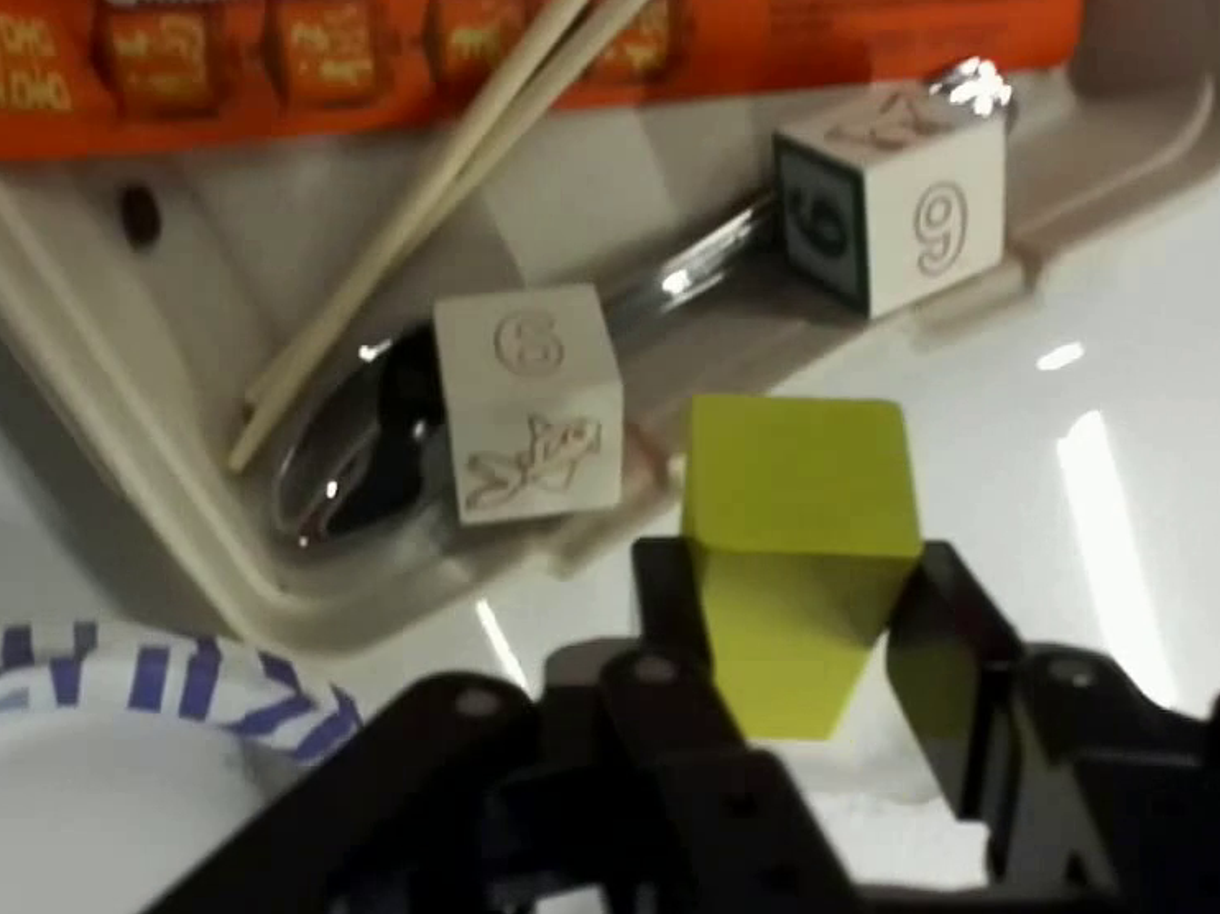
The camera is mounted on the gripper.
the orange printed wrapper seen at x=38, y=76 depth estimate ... 188 millimetres
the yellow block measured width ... 28 millimetres
